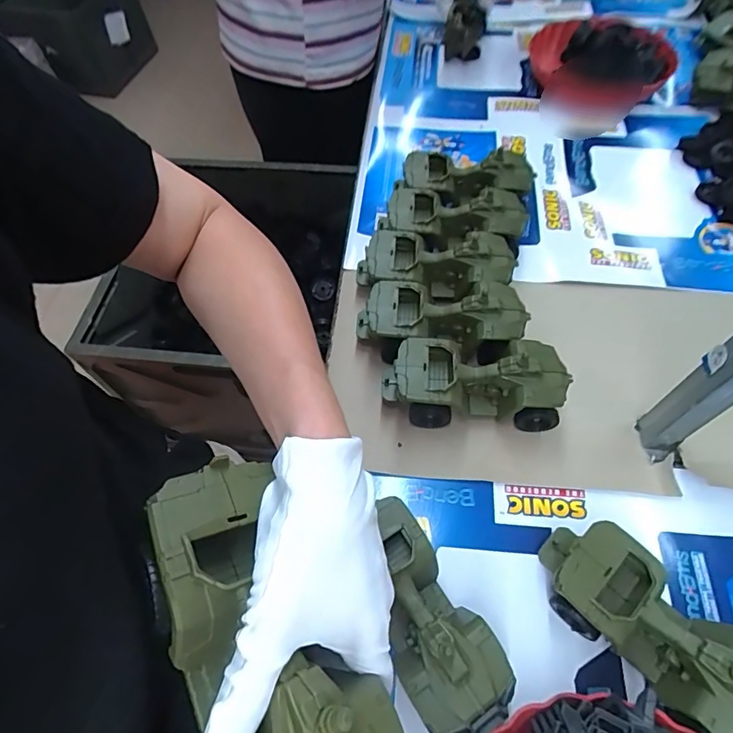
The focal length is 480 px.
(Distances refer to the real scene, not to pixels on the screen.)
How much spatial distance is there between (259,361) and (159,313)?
0.673 meters

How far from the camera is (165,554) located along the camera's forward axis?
21.7cm

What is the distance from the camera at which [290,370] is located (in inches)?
10.15

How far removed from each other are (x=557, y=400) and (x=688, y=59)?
33.00 inches

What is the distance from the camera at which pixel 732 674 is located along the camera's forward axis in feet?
1.106

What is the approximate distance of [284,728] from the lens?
0.634 feet

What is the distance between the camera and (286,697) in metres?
0.199

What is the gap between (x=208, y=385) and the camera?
69.8 cm

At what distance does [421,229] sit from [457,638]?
449 millimetres

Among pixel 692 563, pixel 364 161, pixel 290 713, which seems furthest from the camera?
pixel 364 161

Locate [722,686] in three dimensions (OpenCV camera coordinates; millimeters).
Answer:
(256, 230, 343)

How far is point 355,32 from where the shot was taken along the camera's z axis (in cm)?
81.0

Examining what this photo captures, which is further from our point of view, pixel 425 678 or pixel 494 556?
pixel 494 556

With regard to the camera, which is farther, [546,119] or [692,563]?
[546,119]

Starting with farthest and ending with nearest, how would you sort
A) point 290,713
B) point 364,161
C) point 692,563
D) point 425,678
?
1. point 364,161
2. point 692,563
3. point 425,678
4. point 290,713

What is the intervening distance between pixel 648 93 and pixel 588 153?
0.195 meters

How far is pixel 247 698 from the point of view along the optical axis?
0.645 feet

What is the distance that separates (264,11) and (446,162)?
37.9 cm

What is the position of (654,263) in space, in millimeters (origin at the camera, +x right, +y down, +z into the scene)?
(387, -138, 639)

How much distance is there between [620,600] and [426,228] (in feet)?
1.458

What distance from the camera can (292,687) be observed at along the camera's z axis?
0.659 feet

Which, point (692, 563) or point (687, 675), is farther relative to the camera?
point (692, 563)

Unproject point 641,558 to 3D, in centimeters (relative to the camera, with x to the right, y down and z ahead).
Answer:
(22.7, 15.8, 39.3)
